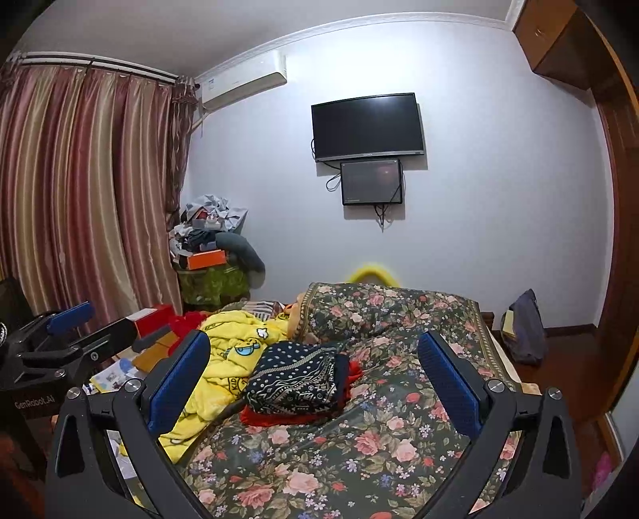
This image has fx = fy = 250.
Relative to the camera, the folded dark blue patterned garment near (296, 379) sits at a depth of 473mm.
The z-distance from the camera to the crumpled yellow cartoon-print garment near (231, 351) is 653mm.
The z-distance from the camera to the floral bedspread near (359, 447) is 334mm.
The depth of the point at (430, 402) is 391mm.
